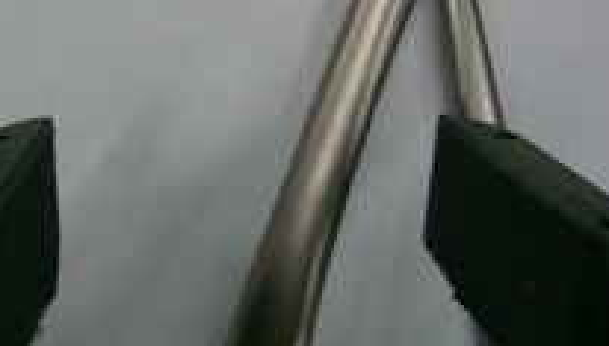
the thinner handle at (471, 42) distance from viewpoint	0.132 m
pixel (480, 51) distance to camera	0.133 m
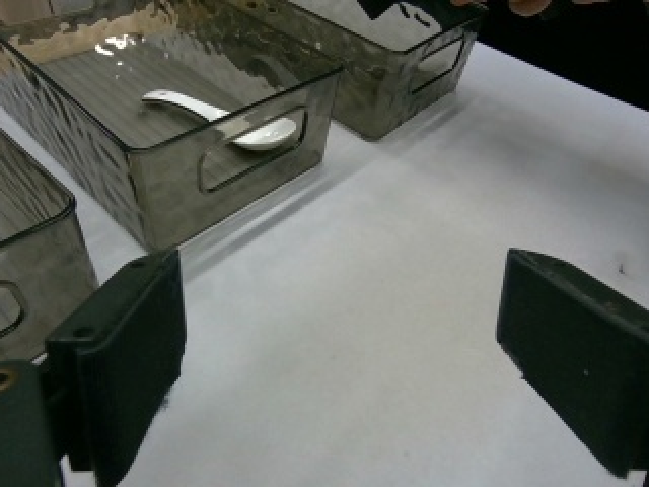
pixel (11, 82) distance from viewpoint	0.273 m
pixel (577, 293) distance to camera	0.078 m
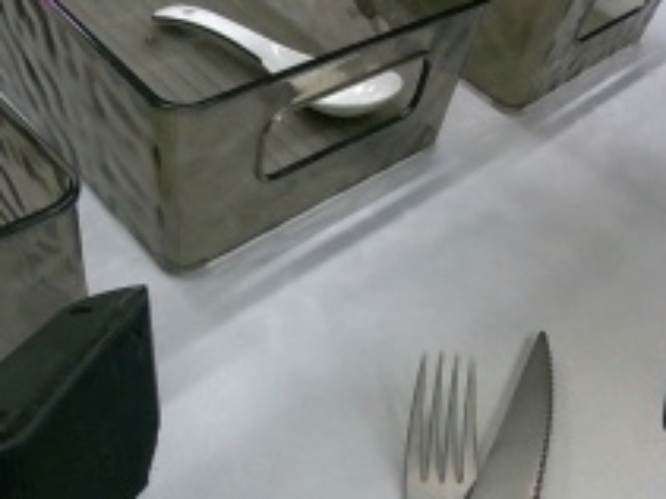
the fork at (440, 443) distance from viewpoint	0.223 m
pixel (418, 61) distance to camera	0.273 m
